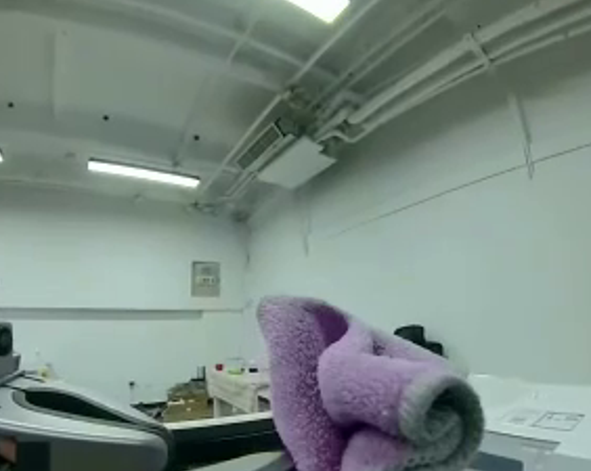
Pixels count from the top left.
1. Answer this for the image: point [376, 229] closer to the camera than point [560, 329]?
No.
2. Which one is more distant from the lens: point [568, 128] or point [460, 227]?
Point [460, 227].
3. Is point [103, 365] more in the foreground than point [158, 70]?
No.
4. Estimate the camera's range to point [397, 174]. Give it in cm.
~282 cm.
